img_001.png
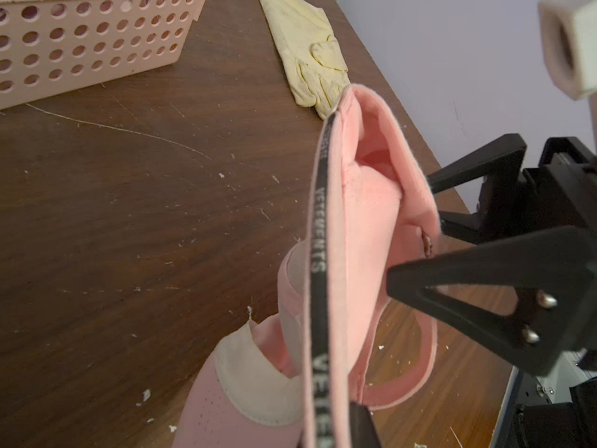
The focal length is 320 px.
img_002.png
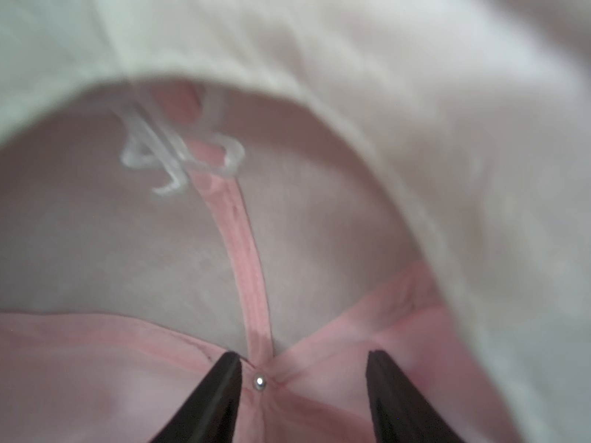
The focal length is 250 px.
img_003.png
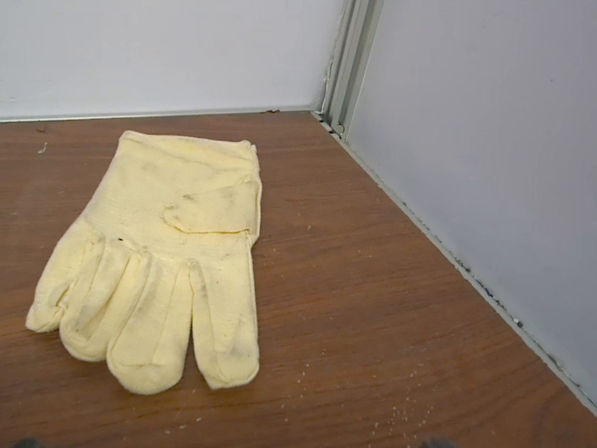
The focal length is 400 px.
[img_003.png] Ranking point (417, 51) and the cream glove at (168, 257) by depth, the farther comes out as point (417, 51).
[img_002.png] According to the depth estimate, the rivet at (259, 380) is 0.115m from the camera.
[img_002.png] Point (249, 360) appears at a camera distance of 0.116m.
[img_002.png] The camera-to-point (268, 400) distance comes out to 0.113m.
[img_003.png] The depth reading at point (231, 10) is 0.426m.
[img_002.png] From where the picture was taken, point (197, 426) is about 0.065m away.
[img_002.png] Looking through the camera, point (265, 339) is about 0.115m away.
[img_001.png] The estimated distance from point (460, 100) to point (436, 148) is 0.091m.
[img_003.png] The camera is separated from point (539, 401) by 0.247m.
